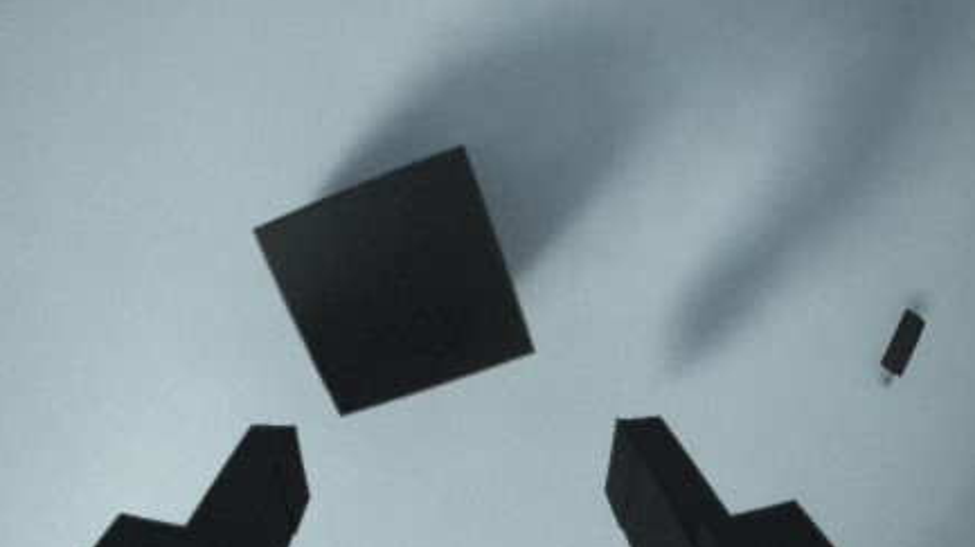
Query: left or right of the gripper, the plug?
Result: Right.
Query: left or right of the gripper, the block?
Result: Left.
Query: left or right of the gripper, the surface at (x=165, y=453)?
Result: Left.
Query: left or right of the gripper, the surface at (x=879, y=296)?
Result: Right.
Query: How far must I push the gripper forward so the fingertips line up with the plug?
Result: About 22 mm.
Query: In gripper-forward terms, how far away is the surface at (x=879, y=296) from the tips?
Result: About 27 mm.
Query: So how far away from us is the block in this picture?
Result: About 84 mm.
